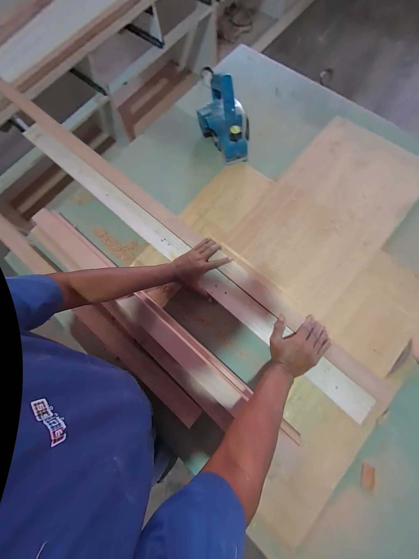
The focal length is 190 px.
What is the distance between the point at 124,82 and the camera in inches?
54.46

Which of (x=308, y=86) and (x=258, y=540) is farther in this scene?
(x=308, y=86)

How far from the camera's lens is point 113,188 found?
65.6 centimetres

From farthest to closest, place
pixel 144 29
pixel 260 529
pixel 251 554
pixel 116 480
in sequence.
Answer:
pixel 144 29 > pixel 251 554 > pixel 260 529 > pixel 116 480

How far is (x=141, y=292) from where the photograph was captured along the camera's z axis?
55.6cm

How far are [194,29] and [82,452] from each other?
245.4 cm

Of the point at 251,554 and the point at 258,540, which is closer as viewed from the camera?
the point at 258,540

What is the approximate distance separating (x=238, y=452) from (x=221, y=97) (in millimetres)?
955

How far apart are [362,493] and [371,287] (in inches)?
19.38

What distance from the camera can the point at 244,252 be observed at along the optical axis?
59.2 centimetres

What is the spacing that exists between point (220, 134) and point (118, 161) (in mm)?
437

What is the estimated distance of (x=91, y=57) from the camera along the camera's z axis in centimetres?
125.8

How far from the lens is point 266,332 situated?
512 mm

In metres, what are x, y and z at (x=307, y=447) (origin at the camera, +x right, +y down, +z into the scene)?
(0.233, 0.400, 0.451)

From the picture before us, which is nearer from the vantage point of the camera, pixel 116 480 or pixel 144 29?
pixel 116 480

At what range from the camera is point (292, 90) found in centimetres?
71.6

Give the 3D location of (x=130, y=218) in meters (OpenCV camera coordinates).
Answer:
(-0.260, -0.199, 0.622)

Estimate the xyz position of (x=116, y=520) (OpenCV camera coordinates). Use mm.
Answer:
(-85, 221, 174)

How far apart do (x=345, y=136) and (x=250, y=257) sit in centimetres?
56.8

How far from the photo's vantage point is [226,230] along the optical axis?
608mm

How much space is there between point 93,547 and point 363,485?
0.605m

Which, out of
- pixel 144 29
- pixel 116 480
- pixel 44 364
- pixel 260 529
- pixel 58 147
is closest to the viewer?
pixel 116 480

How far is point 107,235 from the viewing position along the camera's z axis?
646 millimetres
